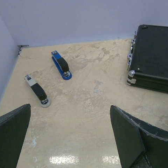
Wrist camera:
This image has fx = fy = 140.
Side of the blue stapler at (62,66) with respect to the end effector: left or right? Left
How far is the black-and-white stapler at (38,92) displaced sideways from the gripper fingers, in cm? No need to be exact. 11 centimetres left
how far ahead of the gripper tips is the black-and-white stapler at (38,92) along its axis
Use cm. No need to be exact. 18 centimetres
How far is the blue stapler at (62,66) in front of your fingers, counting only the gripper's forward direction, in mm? 287 millimetres
